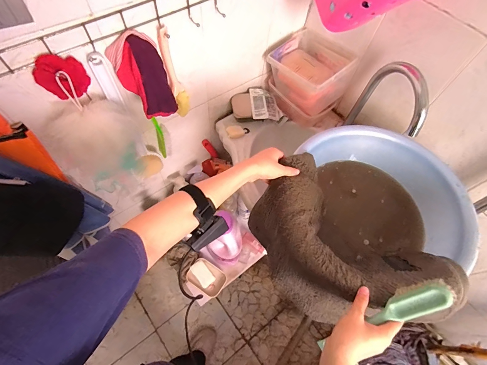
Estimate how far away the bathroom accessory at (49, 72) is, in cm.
43.5
